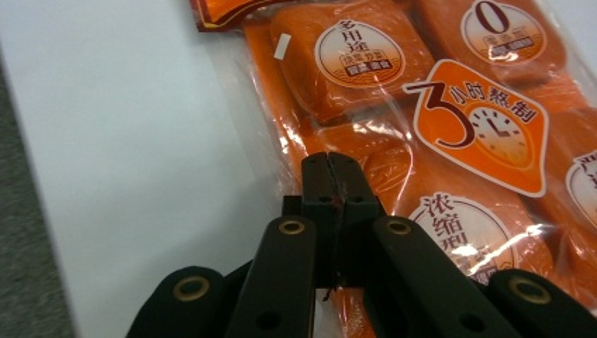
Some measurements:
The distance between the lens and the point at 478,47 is 0.128 m.
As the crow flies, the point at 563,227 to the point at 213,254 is 0.114 m.
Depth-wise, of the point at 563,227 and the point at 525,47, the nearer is the point at 563,227.
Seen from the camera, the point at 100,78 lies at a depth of 0.129 m.
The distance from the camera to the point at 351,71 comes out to 0.113 m.
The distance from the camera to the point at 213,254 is 0.106 m.
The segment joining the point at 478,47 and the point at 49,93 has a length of 0.180 m.
